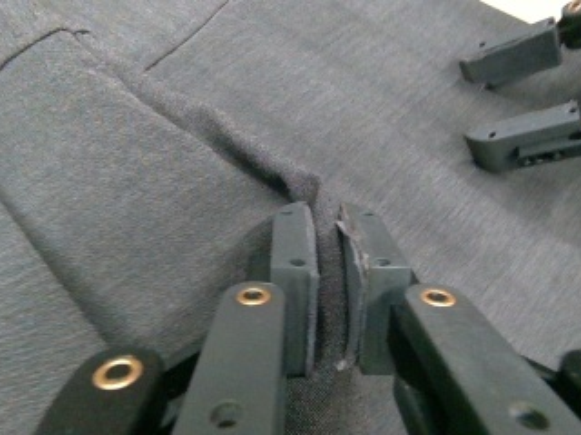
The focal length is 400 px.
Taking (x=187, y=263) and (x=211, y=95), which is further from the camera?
(x=211, y=95)

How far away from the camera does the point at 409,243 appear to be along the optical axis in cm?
15.3

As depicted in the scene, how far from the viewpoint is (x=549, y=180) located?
174 mm

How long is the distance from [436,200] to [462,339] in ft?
0.362

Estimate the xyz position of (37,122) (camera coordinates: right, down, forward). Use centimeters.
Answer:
(-9.2, -3.5, 14.3)

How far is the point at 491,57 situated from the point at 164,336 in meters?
0.179

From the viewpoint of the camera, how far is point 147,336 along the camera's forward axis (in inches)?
3.95

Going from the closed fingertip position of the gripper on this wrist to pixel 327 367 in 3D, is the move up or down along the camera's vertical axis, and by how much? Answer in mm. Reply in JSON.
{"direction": "down", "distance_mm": 30}

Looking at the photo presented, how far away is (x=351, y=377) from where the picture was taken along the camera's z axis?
10.2cm

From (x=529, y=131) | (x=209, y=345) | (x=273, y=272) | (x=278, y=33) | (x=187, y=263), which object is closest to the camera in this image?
(x=209, y=345)

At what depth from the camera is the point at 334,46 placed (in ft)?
0.627

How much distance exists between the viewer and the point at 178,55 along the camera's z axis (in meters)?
0.174

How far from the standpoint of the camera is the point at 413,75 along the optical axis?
191mm

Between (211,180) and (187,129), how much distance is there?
29mm

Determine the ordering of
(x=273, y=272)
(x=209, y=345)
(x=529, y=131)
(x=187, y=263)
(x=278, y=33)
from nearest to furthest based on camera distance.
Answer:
(x=209, y=345) < (x=273, y=272) < (x=187, y=263) < (x=529, y=131) < (x=278, y=33)

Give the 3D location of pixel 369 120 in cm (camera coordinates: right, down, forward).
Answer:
(3.5, -4.3, 17.5)

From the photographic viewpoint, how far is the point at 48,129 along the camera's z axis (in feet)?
0.463

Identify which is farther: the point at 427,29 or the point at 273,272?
the point at 427,29

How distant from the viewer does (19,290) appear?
0.339 feet

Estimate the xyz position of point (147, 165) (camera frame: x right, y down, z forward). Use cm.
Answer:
(-4.8, -1.8, 13.3)

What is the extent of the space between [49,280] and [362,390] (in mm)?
89

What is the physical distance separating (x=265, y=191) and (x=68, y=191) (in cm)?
6.4

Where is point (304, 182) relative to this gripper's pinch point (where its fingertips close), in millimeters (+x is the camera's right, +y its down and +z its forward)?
(-5, -20, 22)

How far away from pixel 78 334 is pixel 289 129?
10.9 cm

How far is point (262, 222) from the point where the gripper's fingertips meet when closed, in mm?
25

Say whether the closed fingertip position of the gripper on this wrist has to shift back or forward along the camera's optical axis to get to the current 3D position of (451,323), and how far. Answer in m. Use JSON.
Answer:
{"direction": "back", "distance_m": 0.048}

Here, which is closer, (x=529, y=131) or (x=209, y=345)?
(x=209, y=345)
